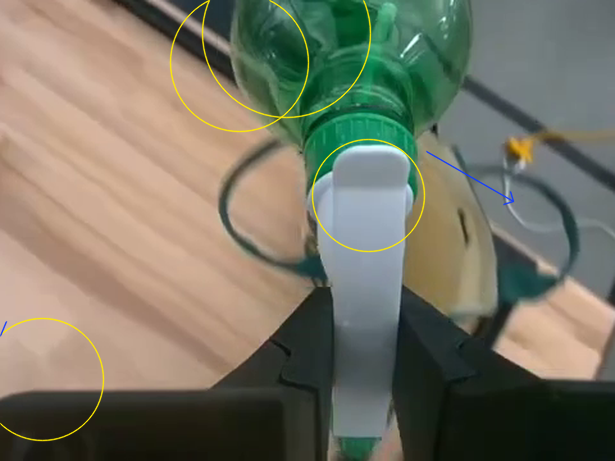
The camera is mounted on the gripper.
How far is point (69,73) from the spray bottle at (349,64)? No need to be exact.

467 mm.

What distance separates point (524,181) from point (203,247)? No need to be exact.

1345 mm.

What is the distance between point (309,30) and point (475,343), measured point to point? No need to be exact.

99 mm.

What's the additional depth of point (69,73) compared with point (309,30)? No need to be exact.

347 mm.

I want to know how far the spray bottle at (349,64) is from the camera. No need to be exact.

119 mm.

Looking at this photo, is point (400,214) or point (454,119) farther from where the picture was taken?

Point (454,119).

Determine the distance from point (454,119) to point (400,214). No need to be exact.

1606 mm.

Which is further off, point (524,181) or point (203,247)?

Point (524,181).

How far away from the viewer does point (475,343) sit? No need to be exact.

72 mm.

